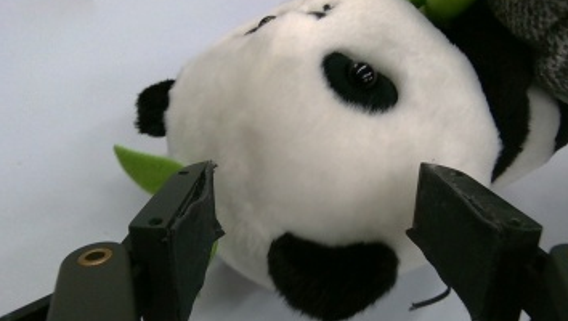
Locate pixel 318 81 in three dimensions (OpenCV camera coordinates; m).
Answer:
(0.012, -0.029, 0.126)

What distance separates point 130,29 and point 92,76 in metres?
0.058

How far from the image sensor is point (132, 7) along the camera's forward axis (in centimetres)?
27.8

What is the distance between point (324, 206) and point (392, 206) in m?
0.025

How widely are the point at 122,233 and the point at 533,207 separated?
0.280m

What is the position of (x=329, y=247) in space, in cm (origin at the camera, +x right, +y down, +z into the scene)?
(1.6, 3.1, 12.4)

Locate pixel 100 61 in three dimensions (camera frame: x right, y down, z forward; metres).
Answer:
(-0.122, -0.065, 0.232)

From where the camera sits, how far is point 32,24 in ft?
0.776

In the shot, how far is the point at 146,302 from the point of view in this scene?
0.069 meters

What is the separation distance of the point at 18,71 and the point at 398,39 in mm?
216

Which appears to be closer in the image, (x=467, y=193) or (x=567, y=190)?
(x=467, y=193)

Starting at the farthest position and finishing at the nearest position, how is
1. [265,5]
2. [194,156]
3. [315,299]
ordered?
[265,5] > [194,156] > [315,299]

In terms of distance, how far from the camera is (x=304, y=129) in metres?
0.123

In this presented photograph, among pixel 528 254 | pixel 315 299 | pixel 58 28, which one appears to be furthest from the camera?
pixel 58 28

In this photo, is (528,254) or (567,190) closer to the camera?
(528,254)

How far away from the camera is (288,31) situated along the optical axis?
0.130 meters

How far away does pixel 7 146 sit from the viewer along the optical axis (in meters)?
0.177

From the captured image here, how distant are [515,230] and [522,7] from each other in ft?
0.374

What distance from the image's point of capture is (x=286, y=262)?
124mm

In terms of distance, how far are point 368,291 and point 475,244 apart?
0.058 m

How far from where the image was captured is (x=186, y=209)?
7.7 centimetres

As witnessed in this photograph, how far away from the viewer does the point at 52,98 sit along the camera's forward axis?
0.666 feet

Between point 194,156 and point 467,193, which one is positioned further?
point 194,156
